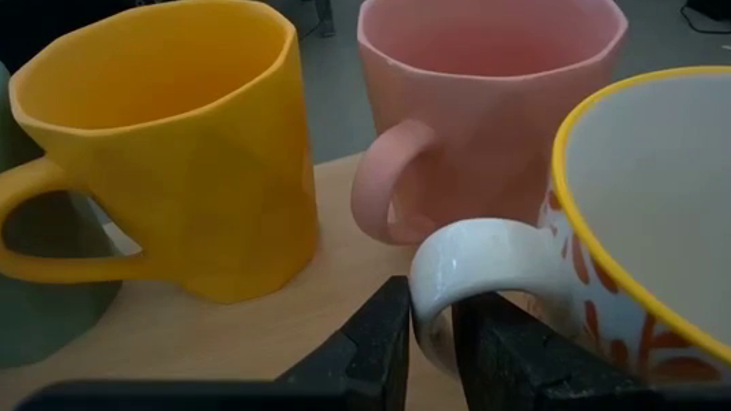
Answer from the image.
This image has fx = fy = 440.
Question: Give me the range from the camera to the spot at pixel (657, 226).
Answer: Seen from the camera, the spot at pixel (657, 226) lies at a depth of 124 mm.

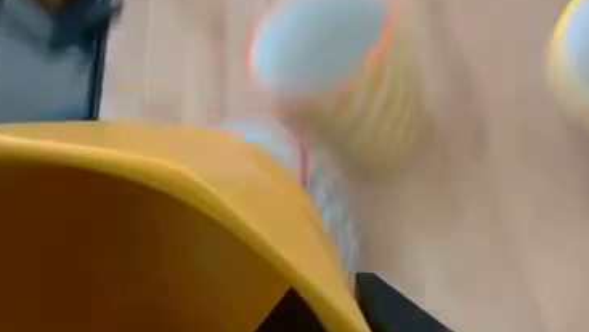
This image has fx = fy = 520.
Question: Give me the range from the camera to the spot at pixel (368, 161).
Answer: Seen from the camera, the spot at pixel (368, 161) lies at a depth of 326 mm.

